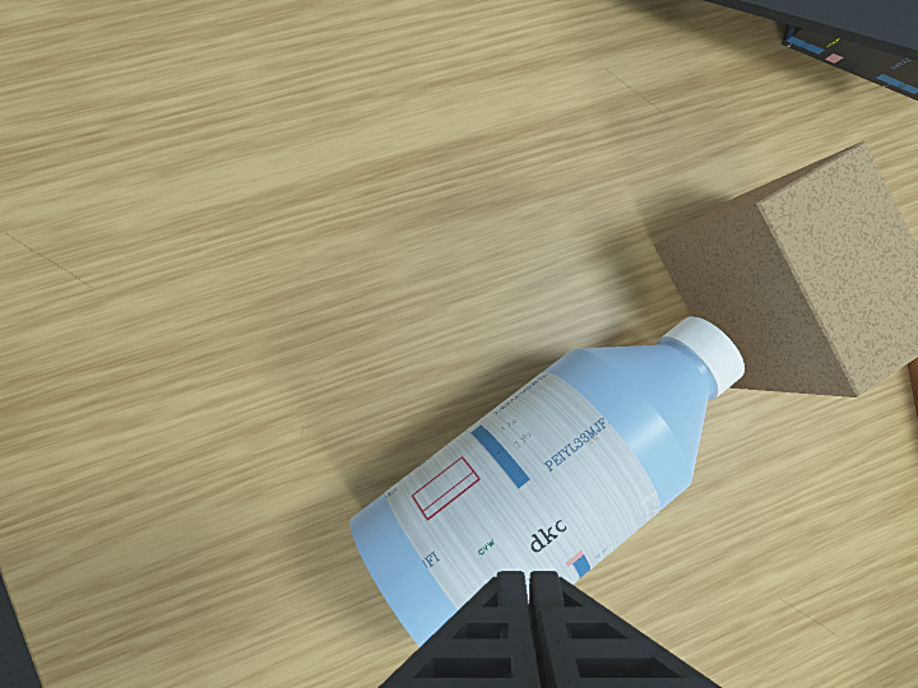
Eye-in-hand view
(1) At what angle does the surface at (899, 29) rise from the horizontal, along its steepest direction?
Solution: About 9 degrees
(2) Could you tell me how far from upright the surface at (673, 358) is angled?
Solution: About 40 degrees
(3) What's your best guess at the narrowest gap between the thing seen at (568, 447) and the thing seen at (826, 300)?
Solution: About 0.6 inches
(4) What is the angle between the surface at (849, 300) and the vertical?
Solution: About 90 degrees
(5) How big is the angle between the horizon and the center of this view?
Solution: About 80 degrees
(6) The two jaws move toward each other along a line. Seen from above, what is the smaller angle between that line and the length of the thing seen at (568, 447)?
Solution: About 36 degrees
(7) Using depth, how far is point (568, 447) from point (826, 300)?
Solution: About 3.9 inches
